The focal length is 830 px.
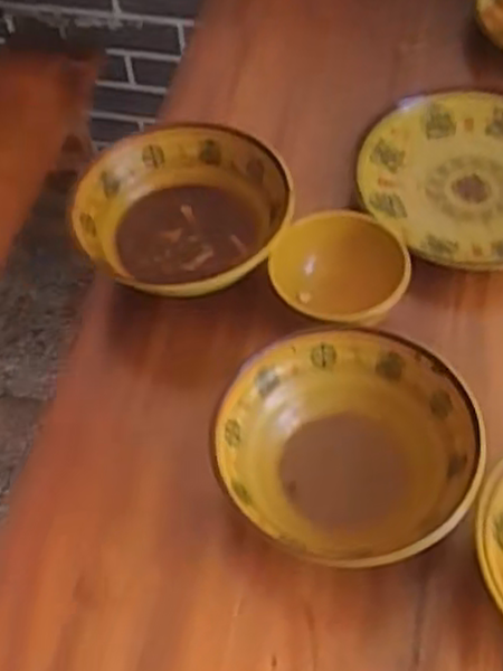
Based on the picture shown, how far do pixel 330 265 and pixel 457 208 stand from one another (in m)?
0.157

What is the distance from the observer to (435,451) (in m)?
0.587

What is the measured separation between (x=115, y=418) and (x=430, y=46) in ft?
1.853

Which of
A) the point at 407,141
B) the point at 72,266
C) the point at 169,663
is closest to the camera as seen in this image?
the point at 169,663

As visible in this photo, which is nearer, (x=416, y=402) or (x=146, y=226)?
(x=416, y=402)

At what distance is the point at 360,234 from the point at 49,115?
2.715ft

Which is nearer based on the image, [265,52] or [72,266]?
[265,52]

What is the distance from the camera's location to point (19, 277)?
1781 mm

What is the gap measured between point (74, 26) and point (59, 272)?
490mm

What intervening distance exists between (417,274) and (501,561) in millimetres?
292

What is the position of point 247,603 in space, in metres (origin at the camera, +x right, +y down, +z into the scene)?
(-0.003, 0.194, 0.581)

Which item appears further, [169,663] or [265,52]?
[265,52]

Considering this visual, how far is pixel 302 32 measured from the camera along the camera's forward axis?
0.983m

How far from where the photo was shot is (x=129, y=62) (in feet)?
5.228

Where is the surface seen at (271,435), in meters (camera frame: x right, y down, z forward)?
(0.015, 0.075, 0.609)

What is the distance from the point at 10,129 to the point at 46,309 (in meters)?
0.477

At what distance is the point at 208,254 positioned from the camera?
729 millimetres

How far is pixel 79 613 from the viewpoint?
0.573 metres

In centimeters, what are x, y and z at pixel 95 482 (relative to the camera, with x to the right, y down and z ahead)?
(-12.0, 11.4, 63.4)

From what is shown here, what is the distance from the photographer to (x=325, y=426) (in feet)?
2.067

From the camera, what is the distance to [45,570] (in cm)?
58.3

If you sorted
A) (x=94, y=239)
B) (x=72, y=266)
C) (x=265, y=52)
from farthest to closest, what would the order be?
(x=72, y=266)
(x=265, y=52)
(x=94, y=239)

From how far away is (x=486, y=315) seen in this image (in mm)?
750
